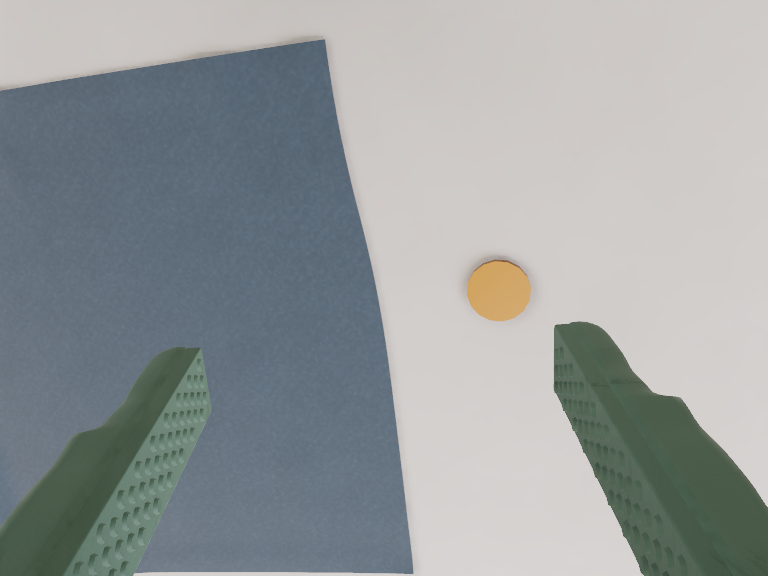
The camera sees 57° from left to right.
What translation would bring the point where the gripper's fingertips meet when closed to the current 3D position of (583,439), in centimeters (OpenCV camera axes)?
(4.1, 1.2, -2.5)

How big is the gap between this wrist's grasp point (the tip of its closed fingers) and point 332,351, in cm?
18.6

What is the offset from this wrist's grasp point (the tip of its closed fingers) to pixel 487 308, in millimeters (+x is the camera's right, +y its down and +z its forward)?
(49, -9, 161)

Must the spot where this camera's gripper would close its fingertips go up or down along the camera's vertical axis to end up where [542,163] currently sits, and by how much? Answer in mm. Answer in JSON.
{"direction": "up", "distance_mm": 72}

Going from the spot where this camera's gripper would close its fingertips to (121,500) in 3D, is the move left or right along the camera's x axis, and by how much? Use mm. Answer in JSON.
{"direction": "left", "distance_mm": 41}

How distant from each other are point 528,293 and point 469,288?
0.087ft

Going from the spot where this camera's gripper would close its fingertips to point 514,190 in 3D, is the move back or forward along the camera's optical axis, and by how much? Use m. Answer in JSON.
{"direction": "forward", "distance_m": 0.145}

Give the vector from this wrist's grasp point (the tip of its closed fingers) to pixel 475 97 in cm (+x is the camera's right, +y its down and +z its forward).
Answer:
(4.0, -10.0, 13.6)

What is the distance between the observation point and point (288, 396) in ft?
1.19

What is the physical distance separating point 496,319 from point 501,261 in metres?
0.03

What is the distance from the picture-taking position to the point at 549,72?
295mm

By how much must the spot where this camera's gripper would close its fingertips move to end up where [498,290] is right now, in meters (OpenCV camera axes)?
(0.053, -0.018, 0.157)

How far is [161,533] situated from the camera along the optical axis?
40.6 centimetres

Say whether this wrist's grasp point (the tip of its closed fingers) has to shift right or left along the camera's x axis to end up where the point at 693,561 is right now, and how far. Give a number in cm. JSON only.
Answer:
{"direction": "right", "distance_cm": 4.0}

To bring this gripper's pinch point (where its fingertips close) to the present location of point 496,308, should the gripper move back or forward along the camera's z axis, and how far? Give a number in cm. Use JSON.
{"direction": "forward", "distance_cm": 16.0}

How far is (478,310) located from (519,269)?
27 millimetres

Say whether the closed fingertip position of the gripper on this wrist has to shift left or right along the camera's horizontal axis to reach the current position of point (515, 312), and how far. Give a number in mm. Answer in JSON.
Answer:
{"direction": "right", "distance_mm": 61}

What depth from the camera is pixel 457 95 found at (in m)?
0.30

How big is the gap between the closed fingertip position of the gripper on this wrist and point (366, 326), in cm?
17.6

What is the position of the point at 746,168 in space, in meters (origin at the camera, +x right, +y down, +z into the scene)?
(0.149, -0.049, 0.293)
